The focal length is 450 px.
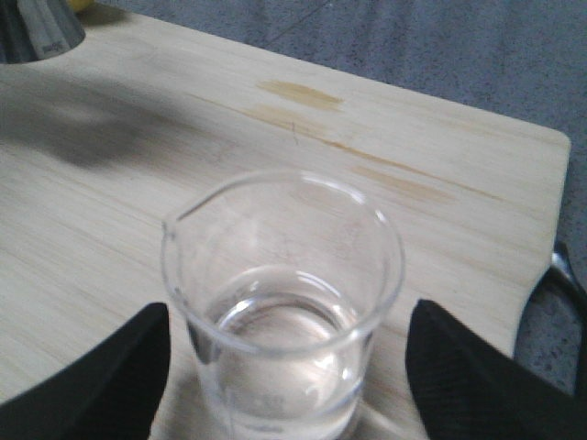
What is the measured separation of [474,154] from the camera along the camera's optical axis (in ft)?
0.723

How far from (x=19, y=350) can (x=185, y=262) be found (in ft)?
0.182

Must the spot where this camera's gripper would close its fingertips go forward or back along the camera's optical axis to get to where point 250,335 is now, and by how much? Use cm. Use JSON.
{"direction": "forward", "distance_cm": 2.7}

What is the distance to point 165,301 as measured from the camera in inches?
6.04

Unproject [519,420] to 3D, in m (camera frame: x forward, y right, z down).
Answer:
(0.068, 0.034, 0.032)

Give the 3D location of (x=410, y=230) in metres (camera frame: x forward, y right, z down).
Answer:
(0.181, 0.046, 0.008)

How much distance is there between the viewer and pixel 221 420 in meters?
0.125

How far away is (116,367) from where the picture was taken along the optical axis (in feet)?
0.274

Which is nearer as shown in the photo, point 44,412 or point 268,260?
point 44,412

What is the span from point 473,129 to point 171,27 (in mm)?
218

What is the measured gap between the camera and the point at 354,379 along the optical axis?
0.131 metres

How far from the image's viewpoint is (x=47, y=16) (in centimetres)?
16.7

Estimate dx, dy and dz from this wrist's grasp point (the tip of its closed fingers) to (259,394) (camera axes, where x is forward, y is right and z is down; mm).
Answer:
(8, -11, 19)

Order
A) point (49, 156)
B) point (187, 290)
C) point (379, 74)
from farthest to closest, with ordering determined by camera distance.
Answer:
1. point (379, 74)
2. point (49, 156)
3. point (187, 290)

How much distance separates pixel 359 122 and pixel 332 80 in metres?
0.047

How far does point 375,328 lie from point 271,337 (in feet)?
0.110

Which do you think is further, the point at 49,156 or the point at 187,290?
the point at 49,156

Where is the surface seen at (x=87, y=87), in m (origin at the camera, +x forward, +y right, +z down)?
(0.255, -0.118, -0.069)

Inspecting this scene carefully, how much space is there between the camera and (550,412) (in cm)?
6.9

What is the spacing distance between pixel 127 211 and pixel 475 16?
359 mm

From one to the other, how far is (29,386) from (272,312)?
2.90 inches

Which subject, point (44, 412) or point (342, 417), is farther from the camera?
point (342, 417)

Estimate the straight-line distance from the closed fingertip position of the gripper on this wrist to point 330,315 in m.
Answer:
0.036

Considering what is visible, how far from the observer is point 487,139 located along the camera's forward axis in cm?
23.0

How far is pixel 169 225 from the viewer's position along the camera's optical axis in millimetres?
173

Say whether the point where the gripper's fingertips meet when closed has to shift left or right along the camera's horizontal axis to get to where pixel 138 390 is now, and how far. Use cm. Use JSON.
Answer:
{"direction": "left", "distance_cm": 3.4}

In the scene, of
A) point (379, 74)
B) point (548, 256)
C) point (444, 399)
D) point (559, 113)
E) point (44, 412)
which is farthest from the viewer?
point (379, 74)
